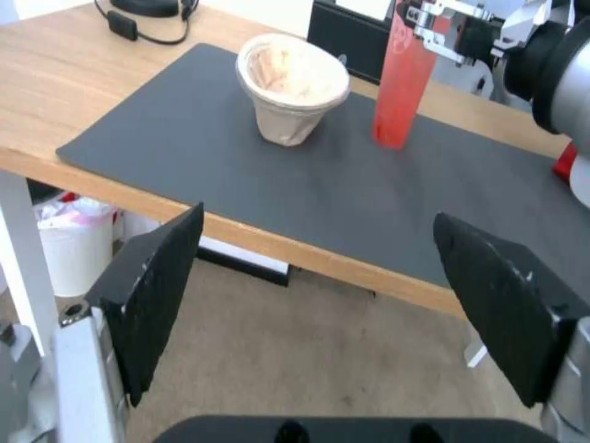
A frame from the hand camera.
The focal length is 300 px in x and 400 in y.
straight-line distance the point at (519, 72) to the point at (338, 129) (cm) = 24.4
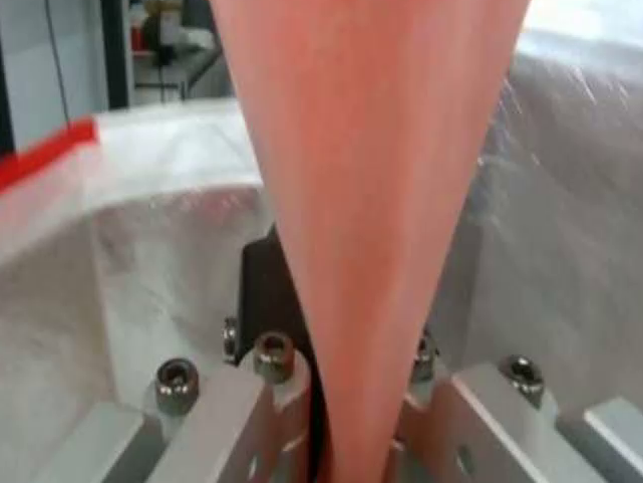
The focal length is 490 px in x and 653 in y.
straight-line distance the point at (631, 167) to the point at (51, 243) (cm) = 21.5
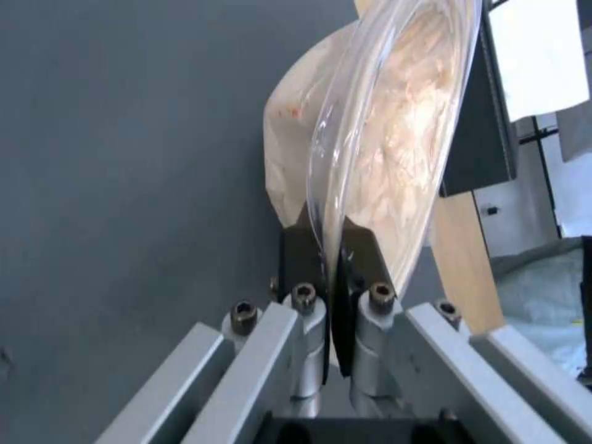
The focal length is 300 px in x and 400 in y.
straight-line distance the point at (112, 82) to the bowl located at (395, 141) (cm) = 14.9
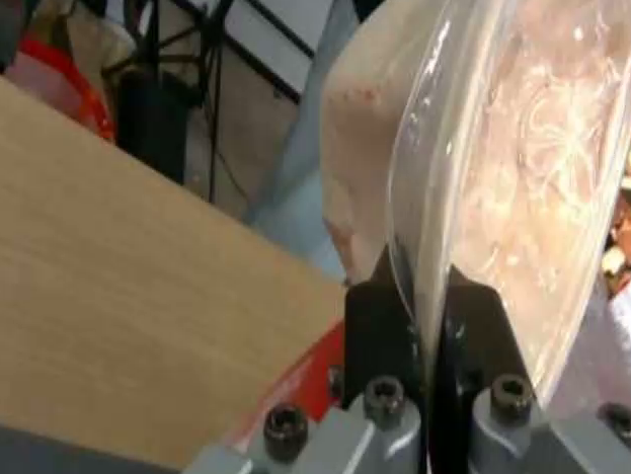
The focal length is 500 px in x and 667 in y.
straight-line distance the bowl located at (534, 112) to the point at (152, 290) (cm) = 37.6
